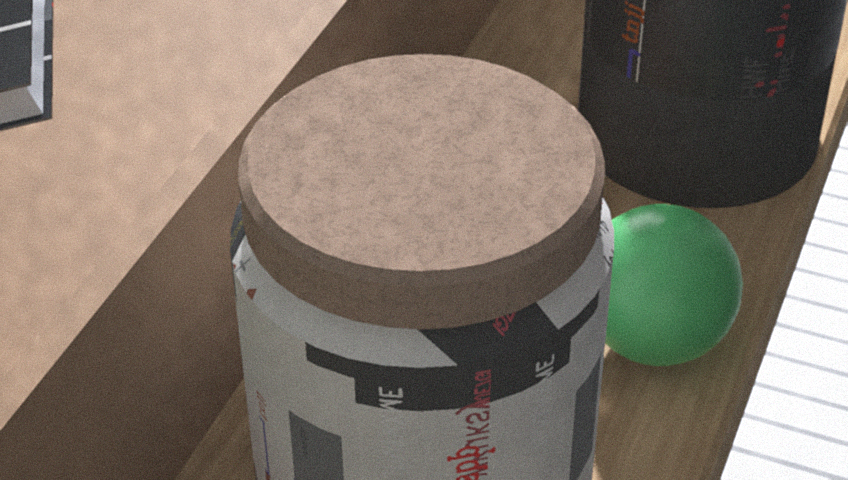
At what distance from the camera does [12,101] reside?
1.238ft

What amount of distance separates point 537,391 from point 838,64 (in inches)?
10.44

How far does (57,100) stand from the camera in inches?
20.75

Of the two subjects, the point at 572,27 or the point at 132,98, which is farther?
the point at 572,27

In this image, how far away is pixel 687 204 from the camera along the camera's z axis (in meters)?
0.489

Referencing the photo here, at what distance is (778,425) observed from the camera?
4.182ft

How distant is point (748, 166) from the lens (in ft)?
1.575

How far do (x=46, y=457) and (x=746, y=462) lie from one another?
3.173 feet

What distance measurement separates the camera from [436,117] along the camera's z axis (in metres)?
0.334

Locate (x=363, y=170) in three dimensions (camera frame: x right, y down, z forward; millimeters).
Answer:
(-12, -14, 321)

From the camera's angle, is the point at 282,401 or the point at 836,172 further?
the point at 836,172

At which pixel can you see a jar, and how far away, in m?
(422,276), 0.299 m

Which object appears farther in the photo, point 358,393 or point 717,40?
point 717,40

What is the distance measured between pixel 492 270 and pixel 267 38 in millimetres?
271

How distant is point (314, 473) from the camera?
1.114 feet

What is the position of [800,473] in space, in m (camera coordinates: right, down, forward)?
(0.286, 0.177, 1.238)

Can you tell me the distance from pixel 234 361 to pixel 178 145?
0.344 ft

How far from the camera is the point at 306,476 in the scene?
13.47 inches
